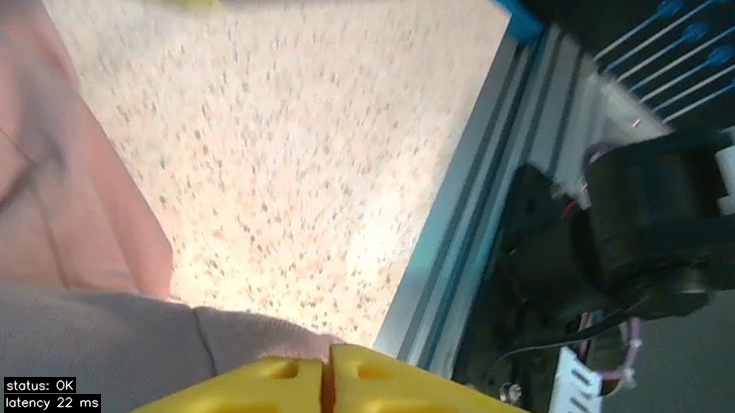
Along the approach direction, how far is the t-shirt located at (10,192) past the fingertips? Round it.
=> 11cm
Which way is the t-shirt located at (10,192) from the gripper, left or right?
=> Left
